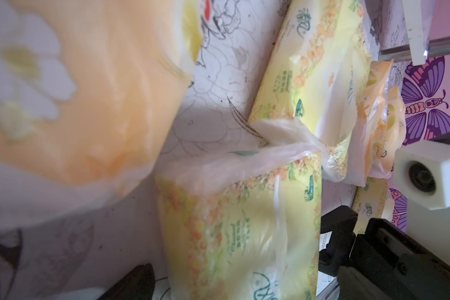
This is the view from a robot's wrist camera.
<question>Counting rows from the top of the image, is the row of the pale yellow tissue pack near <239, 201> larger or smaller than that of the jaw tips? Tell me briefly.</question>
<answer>The row number is smaller for the pale yellow tissue pack near <239, 201>.</answer>
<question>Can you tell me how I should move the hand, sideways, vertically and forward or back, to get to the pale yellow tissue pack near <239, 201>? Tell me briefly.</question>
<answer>About 0.003 m left, 0.041 m up and 0.001 m forward.</answer>
